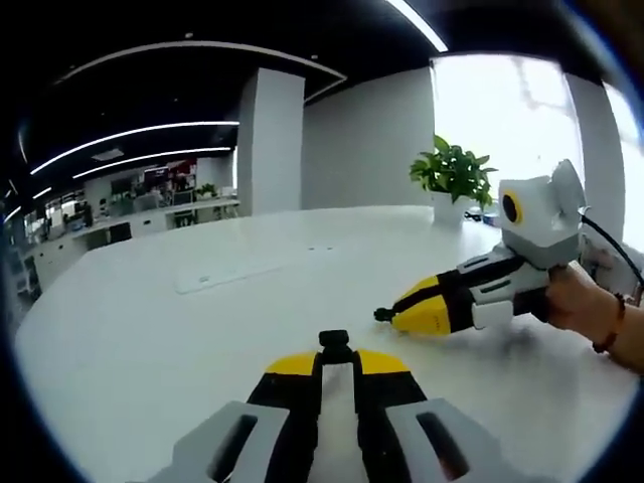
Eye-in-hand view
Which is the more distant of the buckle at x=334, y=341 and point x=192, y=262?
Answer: Point x=192, y=262.
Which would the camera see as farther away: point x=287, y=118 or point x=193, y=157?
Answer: Point x=193, y=157.
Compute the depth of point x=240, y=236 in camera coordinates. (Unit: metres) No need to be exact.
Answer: 0.5 meters.
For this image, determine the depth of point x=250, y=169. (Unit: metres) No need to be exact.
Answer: 2.0 meters.
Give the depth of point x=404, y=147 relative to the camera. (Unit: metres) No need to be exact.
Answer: 2.1 meters.
